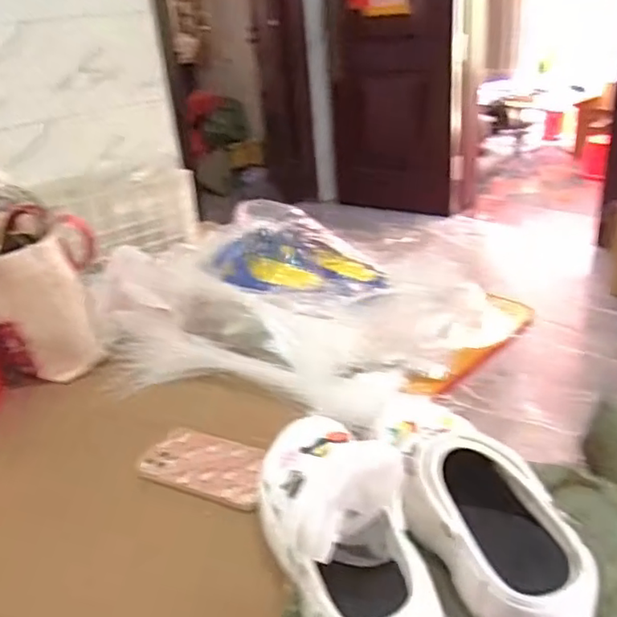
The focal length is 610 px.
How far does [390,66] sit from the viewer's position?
105.22 inches

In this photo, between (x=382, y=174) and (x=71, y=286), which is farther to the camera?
(x=382, y=174)

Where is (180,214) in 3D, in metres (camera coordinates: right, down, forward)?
(-0.503, -0.368, 2.396)

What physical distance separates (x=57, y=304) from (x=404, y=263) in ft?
1.94

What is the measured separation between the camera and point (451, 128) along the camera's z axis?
8.815ft

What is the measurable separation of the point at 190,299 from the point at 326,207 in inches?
84.05

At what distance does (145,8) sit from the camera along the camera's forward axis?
2.47m

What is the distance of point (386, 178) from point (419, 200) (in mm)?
194

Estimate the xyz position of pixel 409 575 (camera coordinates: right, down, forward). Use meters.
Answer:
(0.076, 0.201, 0.459)

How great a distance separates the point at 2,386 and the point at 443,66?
90.90 inches

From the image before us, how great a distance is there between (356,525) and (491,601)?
114mm

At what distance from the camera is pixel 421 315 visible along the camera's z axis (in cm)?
83.9

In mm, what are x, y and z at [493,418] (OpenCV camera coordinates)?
(456, 270, 1502)

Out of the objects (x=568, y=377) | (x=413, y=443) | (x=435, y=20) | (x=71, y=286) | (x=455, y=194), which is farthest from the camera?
(x=455, y=194)

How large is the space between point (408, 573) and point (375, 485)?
68mm

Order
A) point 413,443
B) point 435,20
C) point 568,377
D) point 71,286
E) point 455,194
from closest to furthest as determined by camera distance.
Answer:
point 413,443 → point 71,286 → point 568,377 → point 435,20 → point 455,194

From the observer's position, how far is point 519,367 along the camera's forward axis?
215.4 centimetres

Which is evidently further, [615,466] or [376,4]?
[376,4]

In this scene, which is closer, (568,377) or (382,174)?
(568,377)

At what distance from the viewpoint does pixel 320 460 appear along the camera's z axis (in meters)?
0.53

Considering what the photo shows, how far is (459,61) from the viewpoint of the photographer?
8.405 ft

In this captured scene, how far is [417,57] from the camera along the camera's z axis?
2617 mm

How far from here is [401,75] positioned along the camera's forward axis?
8.782ft
